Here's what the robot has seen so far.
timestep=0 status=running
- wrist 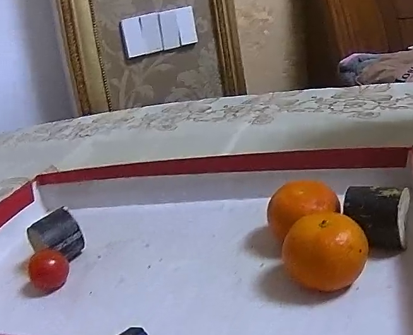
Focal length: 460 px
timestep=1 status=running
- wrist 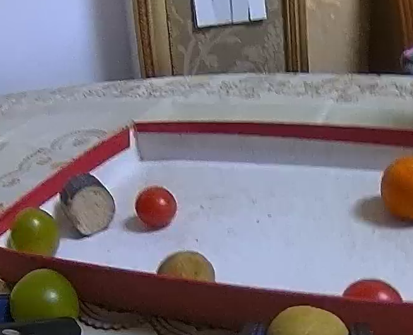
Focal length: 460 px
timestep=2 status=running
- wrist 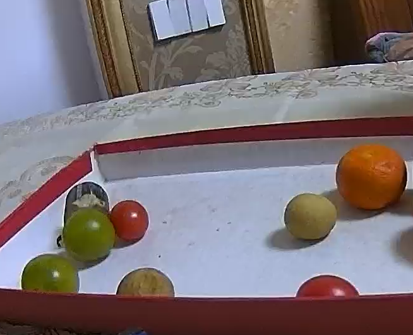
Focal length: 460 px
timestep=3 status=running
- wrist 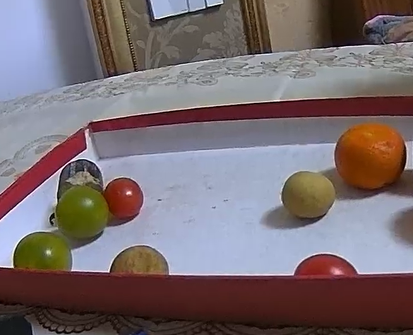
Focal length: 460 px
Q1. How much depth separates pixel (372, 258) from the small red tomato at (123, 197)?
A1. 0.085 m

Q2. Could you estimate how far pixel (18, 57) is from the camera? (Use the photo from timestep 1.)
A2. 0.977 m

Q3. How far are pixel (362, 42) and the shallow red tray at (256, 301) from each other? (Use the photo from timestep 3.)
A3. 1.090 m

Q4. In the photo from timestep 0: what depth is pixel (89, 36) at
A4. 0.963 m

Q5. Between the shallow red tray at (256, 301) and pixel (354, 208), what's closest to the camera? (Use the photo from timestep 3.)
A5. the shallow red tray at (256, 301)

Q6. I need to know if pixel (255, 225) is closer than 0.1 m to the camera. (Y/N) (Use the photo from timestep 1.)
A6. N

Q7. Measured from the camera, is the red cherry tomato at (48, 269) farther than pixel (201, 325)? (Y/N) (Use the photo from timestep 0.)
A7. Y

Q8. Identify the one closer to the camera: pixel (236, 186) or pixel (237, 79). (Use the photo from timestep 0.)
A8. pixel (236, 186)

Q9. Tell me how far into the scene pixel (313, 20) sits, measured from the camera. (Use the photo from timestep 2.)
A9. 1.211 m

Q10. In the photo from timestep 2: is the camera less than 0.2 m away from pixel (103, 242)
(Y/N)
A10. N

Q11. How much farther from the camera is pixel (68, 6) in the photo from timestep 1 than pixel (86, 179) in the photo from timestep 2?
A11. 0.592 m

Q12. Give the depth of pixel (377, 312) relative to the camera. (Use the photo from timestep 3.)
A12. 0.165 m

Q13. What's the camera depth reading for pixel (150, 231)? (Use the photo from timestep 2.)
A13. 0.315 m

